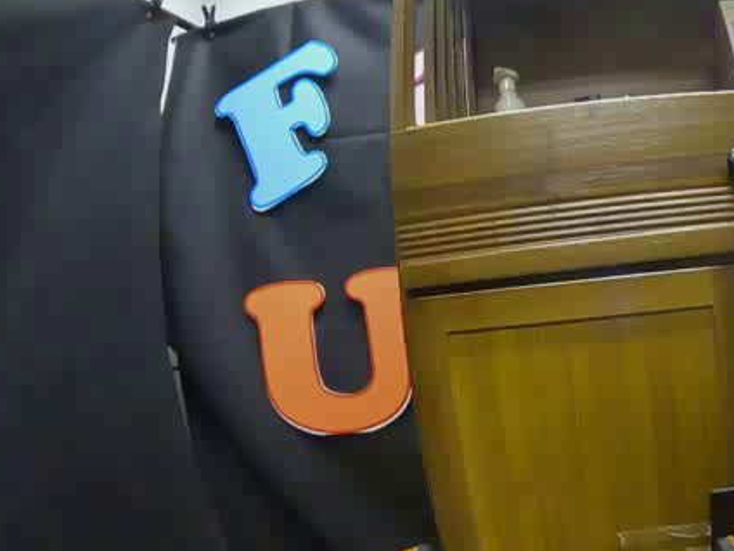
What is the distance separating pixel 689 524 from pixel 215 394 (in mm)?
852

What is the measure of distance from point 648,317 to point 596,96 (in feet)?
1.816

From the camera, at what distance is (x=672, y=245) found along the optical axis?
1.194ft

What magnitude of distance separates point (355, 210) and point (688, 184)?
676mm

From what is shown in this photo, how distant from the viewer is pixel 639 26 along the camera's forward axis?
0.753 m

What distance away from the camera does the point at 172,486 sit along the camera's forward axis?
893mm

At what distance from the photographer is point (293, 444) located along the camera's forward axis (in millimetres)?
959

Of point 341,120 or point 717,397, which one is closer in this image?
point 717,397

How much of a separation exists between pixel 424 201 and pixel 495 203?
2.31 inches

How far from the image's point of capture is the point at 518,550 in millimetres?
402

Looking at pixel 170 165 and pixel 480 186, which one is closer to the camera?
pixel 480 186

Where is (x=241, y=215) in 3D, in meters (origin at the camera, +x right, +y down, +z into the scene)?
(-0.246, -0.127, 1.044)

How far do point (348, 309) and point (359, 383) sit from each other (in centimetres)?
14.4

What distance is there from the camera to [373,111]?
1.009 meters

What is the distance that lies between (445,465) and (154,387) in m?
0.685

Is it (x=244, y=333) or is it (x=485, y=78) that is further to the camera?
(x=244, y=333)

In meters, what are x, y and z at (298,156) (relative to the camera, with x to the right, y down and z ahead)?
(-0.141, -0.249, 1.034)

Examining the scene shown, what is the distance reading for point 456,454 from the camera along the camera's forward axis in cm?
42.4

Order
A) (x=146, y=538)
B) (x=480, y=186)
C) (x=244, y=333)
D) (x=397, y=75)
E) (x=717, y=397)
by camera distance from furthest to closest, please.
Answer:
1. (x=244, y=333)
2. (x=146, y=538)
3. (x=397, y=75)
4. (x=480, y=186)
5. (x=717, y=397)

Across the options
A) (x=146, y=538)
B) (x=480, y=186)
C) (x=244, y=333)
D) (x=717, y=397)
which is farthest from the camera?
(x=244, y=333)

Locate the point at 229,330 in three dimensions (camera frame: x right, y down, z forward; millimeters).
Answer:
(-262, 107, 1011)

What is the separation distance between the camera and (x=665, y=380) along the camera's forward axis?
1.184 ft

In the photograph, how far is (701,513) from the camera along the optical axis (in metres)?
0.340
